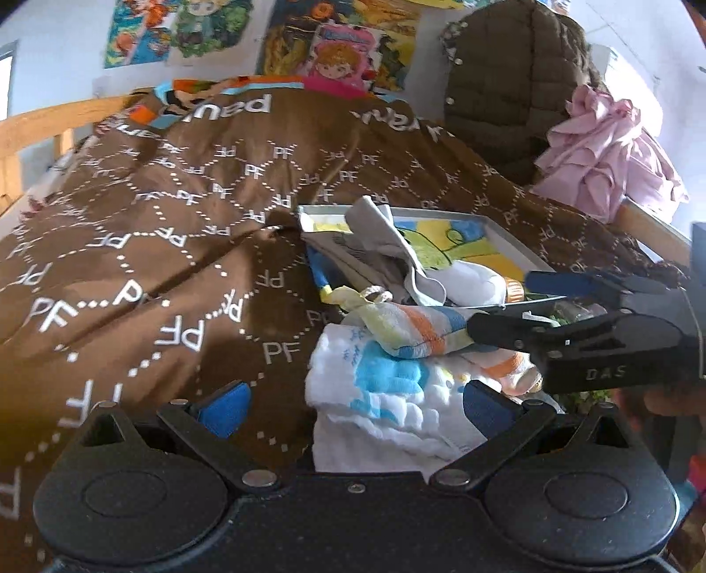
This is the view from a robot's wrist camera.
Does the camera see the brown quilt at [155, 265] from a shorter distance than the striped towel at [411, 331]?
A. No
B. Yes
A. No
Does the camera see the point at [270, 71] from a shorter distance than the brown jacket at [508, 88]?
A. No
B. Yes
A. No
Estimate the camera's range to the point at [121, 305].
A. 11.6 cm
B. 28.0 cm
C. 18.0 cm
C. 18.0 cm
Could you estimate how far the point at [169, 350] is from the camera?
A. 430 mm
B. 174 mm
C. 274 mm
B. 174 mm
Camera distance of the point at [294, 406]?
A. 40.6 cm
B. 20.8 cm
B. 20.8 cm
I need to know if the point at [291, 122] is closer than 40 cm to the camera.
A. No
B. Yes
A. No
